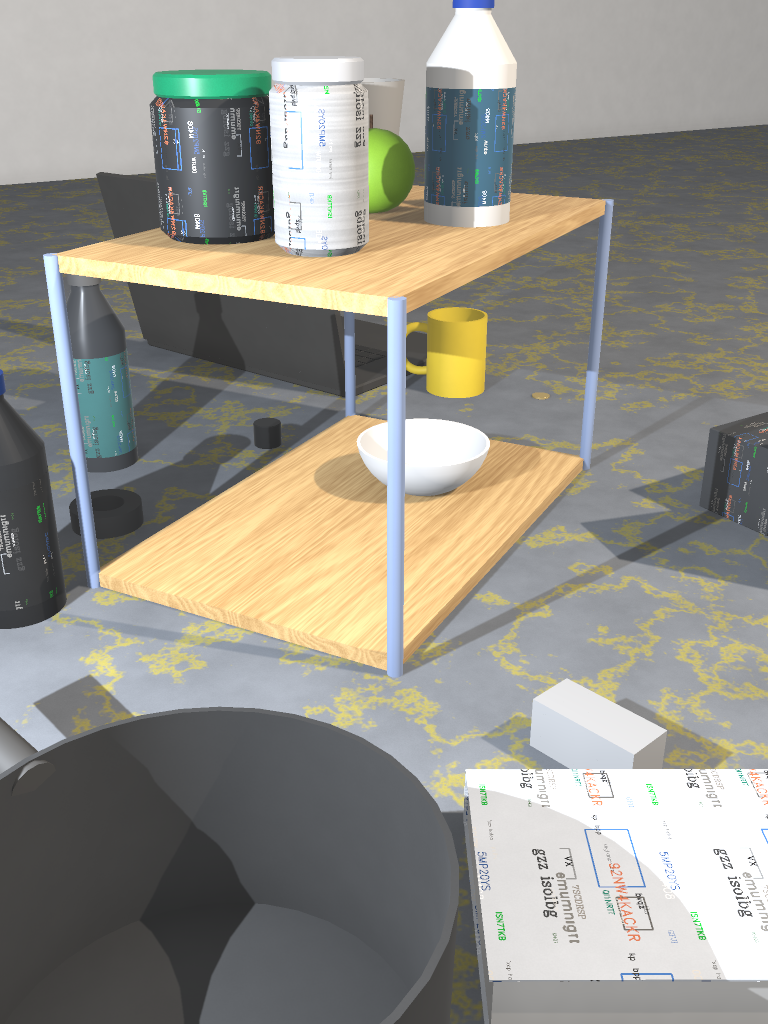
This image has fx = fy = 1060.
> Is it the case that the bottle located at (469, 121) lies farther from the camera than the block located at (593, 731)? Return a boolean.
True
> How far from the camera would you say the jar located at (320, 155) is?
66.8 cm
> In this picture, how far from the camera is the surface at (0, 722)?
46.0 cm
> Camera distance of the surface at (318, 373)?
122.0 cm
